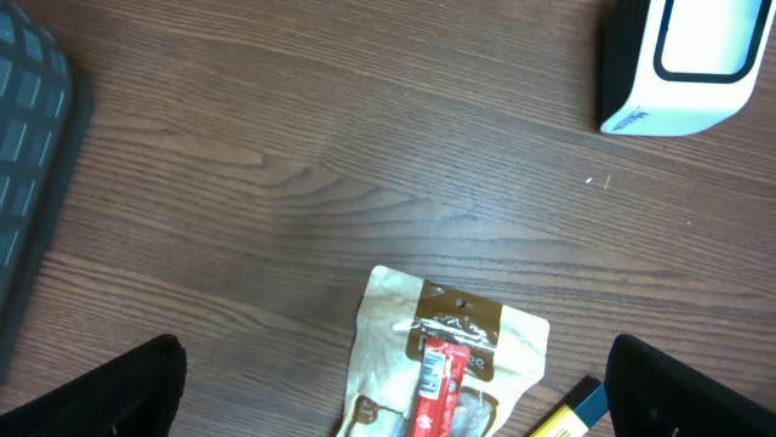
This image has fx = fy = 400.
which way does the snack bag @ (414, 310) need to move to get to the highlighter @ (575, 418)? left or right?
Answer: right
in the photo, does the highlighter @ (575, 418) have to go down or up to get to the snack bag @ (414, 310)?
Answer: up
